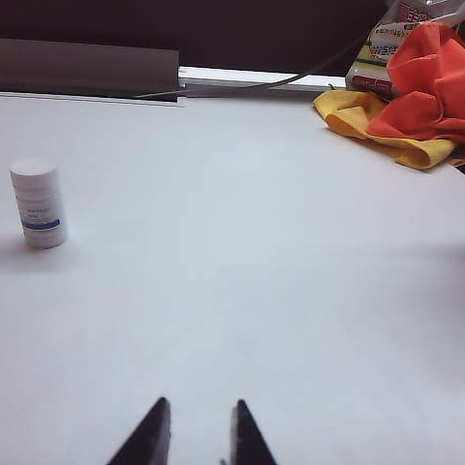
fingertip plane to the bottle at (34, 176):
22.4 centimetres
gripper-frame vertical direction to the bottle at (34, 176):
Down
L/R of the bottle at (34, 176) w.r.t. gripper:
Left
